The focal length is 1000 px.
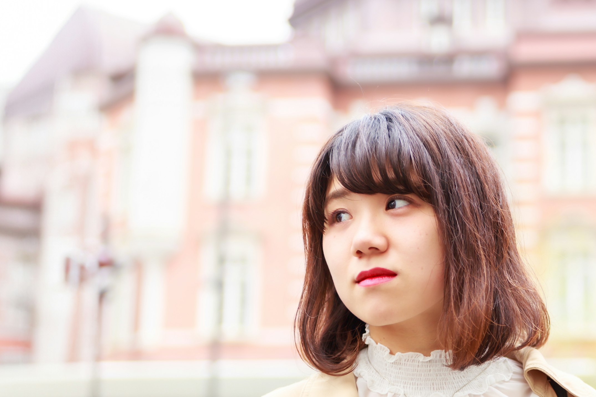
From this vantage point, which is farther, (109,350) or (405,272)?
(109,350)

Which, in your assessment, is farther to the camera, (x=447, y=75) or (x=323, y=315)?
(x=447, y=75)

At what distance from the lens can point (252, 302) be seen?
14.9m

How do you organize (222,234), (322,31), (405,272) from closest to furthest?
(405,272), (222,234), (322,31)

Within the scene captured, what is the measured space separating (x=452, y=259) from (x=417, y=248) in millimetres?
49

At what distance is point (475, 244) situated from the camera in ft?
4.03

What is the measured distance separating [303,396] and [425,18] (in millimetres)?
16300

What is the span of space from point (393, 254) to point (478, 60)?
1508cm

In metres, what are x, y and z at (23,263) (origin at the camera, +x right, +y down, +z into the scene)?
(-4.78, 1.14, 17.84)

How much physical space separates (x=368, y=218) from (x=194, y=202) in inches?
574

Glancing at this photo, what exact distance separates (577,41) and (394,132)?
14820 mm

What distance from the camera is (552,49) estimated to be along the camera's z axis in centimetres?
1526

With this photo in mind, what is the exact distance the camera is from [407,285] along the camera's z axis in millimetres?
1212

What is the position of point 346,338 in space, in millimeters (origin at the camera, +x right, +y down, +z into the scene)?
(66, 191, 1365)

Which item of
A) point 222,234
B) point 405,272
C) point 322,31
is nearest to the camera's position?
point 405,272

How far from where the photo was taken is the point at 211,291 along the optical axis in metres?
15.1

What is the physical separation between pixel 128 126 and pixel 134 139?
1.31ft

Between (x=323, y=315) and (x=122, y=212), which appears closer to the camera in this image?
(x=323, y=315)

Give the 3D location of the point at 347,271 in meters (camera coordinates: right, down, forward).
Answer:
(0.06, 0.09, 1.23)

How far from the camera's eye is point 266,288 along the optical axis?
1481 cm

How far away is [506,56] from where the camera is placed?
15483 mm

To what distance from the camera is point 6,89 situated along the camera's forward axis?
62.0 ft

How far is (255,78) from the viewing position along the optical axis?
51.6ft
